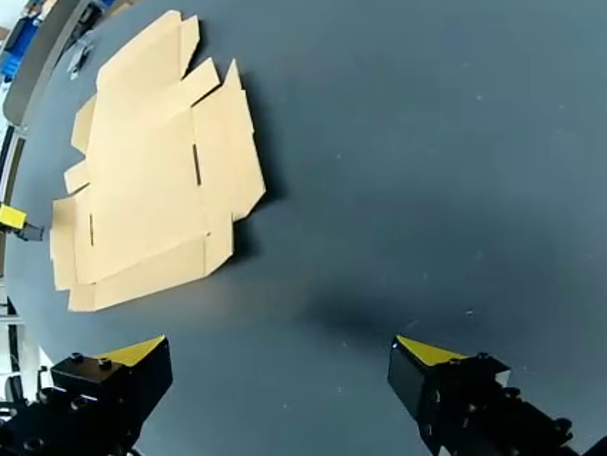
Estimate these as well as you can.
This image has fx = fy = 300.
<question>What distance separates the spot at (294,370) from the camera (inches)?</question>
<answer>Looks like 8.0 in.</answer>
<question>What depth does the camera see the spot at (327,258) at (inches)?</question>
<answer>About 8.2 in.</answer>
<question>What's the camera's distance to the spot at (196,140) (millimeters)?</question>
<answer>I'd say 268 mm.</answer>
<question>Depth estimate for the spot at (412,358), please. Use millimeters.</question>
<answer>Its depth is about 93 mm.</answer>
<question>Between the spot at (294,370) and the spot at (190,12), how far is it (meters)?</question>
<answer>Looks like 0.452 m.</answer>
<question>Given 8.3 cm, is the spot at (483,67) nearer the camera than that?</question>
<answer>nope</answer>
